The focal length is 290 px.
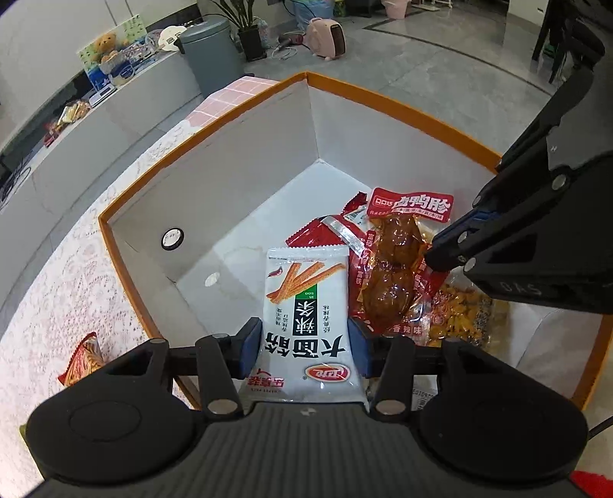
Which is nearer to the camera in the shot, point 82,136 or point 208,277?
point 208,277

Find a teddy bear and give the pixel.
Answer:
(105,46)

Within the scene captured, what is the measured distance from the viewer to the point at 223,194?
24.8 centimetres

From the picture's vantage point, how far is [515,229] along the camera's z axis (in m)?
0.07

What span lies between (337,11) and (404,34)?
65.8 cm

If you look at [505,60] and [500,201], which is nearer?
[500,201]

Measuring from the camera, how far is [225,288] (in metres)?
0.24

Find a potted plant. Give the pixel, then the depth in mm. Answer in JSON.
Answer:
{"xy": [245, 30], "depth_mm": 1253}

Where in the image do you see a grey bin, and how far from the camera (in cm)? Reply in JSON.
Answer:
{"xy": [208, 53], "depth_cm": 101.5}

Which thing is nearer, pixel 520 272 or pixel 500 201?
pixel 520 272

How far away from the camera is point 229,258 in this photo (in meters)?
0.26

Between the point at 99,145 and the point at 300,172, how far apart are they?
130.6 centimetres

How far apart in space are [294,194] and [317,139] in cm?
6.6

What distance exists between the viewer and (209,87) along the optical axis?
1200mm

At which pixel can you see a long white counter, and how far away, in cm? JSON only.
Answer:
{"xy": [95, 126], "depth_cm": 95.8}

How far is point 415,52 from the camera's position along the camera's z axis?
4.254 feet

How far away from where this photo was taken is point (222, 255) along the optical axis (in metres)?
0.26

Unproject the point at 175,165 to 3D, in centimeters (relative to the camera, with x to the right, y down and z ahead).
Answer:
(-10.0, -6.9, 19.3)

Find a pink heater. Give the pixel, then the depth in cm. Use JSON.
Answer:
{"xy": [328, 38], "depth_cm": 117.5}

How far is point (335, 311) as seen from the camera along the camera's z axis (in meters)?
0.15

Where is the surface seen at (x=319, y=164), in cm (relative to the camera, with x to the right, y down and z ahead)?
(1.3, -10.0, 30.2)

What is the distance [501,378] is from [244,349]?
91 millimetres
